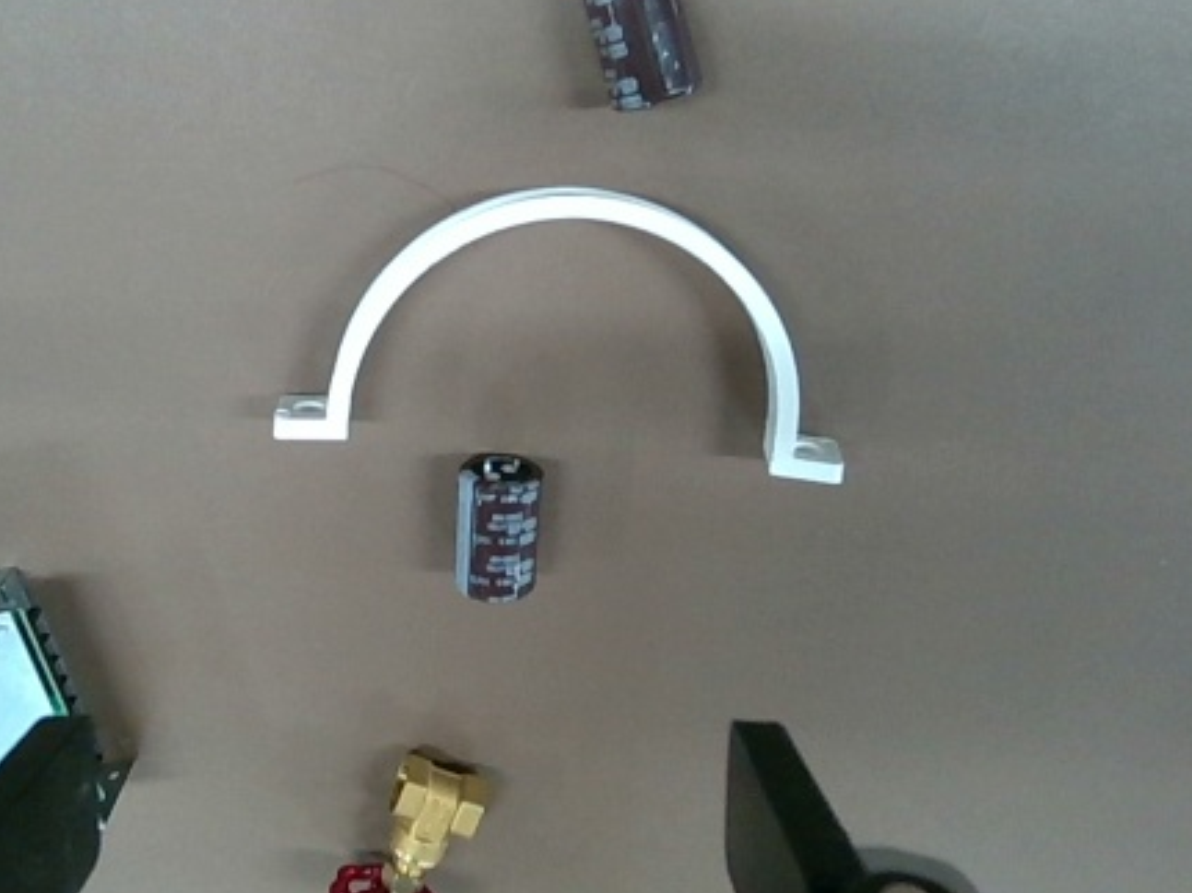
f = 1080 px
Which of the white curved clamp or the electrolytic capacitor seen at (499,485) would a right-to-left scan of the image pass over second? -> The white curved clamp.
To carry something from the electrolytic capacitor over to the white curved clamp, which direction in the camera image does the arm travel, right or left? -> Left.
